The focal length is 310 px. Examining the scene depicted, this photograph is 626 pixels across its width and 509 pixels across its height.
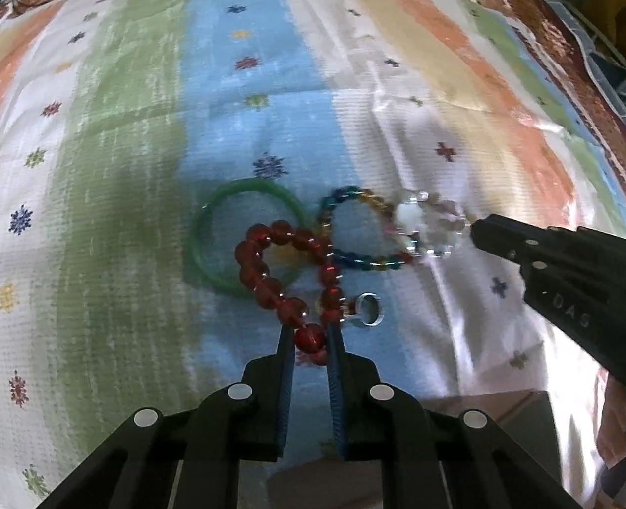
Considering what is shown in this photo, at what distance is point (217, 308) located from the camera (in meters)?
0.16

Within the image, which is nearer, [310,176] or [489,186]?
[310,176]

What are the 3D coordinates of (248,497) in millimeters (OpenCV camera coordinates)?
(-34, 128, 121)

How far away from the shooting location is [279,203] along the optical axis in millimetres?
187

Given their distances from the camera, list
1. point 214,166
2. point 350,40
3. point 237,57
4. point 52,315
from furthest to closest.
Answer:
point 350,40, point 237,57, point 214,166, point 52,315

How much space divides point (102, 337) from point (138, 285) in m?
0.04

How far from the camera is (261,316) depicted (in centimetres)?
16.2

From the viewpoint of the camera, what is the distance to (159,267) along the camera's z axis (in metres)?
0.16

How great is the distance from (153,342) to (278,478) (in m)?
0.10

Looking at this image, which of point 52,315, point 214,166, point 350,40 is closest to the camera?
point 52,315

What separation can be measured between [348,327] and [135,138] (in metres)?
0.20

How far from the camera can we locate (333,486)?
0.10 m

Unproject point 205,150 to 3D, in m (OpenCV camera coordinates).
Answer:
(-0.072, -0.070, 0.189)

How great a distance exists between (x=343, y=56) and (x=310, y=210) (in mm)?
175

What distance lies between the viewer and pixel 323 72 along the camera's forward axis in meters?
0.23

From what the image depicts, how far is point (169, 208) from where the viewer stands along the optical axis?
0.564ft

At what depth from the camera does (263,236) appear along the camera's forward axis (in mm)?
148

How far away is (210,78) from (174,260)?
15.7cm

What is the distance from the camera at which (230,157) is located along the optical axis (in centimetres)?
19.0

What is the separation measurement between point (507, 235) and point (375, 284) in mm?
83

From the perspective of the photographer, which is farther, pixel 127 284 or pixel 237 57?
pixel 237 57

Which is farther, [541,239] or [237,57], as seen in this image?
[237,57]

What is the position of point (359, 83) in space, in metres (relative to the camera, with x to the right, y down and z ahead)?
(0.041, -0.149, 0.234)
